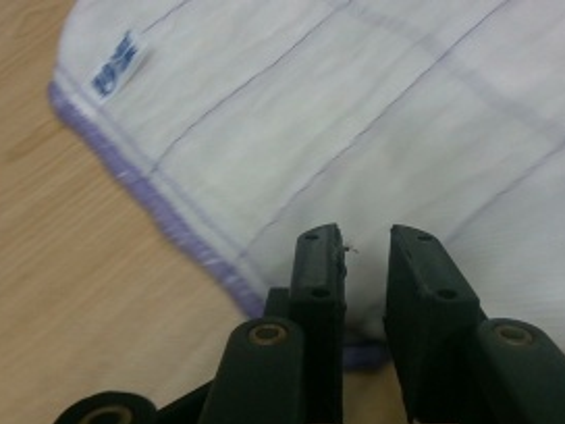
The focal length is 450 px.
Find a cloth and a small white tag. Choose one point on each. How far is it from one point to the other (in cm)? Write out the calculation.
Cloth: at (528, 127), depth ≈ 13.1 cm
Small white tag: at (121, 65), depth ≈ 16.5 cm
Difference across the image ≈ 13.8 cm
Depth difference = 16.5 - 13.1 = 3.4 cm
Distance = sqrt(difference across the image^2 + depth difference^2) = sqrt(13.8^2 + 3.4^2) = 14.2 cm
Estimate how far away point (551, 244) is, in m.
0.117
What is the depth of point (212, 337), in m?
0.123
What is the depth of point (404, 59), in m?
0.148
